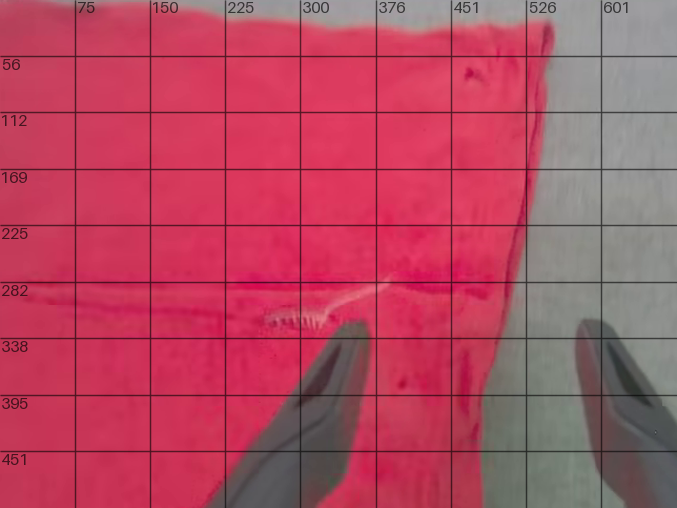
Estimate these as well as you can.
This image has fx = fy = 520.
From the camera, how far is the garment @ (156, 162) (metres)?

The camera is 0.249 meters from the garment @ (156, 162).

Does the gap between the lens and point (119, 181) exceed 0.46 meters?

no

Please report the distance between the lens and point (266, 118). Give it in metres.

Its depth is about 0.244 meters.

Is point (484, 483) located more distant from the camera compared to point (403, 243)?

no

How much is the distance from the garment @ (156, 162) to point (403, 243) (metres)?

Straight line: 0.120 meters.

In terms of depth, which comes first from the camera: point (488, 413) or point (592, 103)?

Point (488, 413), it seems.

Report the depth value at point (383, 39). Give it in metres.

Roughly 0.248 meters from the viewpoint.

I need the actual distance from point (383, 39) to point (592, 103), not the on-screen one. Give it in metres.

It's about 0.104 meters.

